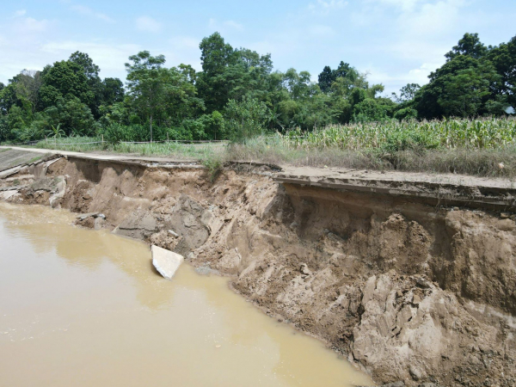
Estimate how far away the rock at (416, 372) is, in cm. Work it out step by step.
Edges: (410, 364), (418, 380)
Physical span ~ 19.3 cm
Span in pixels = sqrt((418 - 410)**2 + (380 - 364)**2) = 18 px
Focal length ~ 350 px
Distance from the camera = focal length * physical span / span in pixels = 350 * 19.3 / 18 = 375.3 cm
